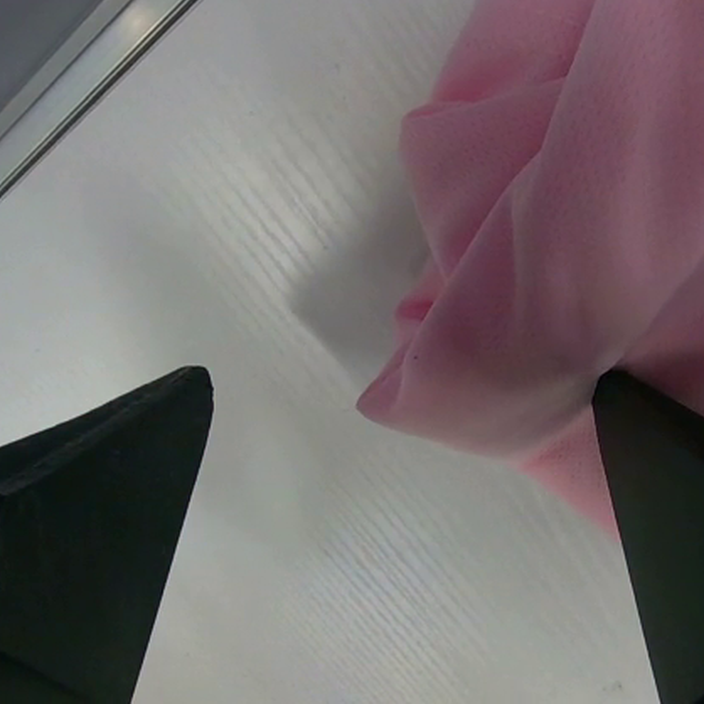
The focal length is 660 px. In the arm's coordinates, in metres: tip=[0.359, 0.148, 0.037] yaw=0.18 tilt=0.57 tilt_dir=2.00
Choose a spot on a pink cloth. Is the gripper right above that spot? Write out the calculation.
Pink cloth: pixel (689, 155)
Going straight down, the gripper lands at: (401, 385)
Gap right in the picture ≈ 0.052 m
Gap up in the picture ≈ 0.055 m
Picture right, in the arm's axes = (cos(yaw), sin(yaw)) = (cos(0.18), sin(0.18)) = (0.984, 0.179)
Picture up, in the arm's axes = (-sin(yaw), cos(yaw)) = (-0.179, 0.984)
Move = gap right · picture right + gap up · picture up = 0.052 · (0.984, 0.179) + 0.055 · (-0.179, 0.984) = (0.041, 0.063) m
Goal = tip + move = (0.359, 0.148) + (0.041, 0.063) = (0.400, 0.211) m
Length of the move = √(0.041² + 0.063²) = 0.075 m
Lined up (within 0.02 m)? 0.075 ≥ 0.02, so no
